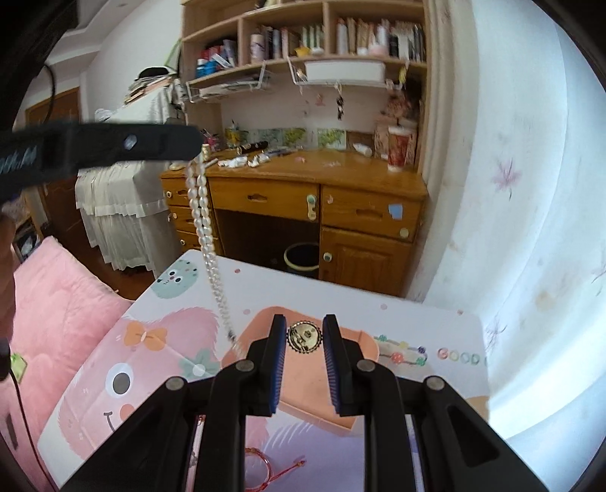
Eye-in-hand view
How far off is the small cartoon-printed table near (151,340) from whoever took this picture in centimetres? Number only. Answer: 32.2
Please tell me whether the bin near (300,257) or the gold round ornament near (303,336) is farther from the camera. Answer: bin
From the camera's point of view, is the point at (287,281) or the point at (108,237) farther away? Answer: point at (108,237)
how far is the small cartoon-printed table near (151,340) from the point at (197,148) in real life
Give it in centimetres. Number only. Answer: 36.7
Camera distance of the point at (452,248) in centimetres? Number only. Answer: 36.3
Is the distance from the camera to the point at (296,137) greater than the distance to the point at (444,361)? Answer: yes
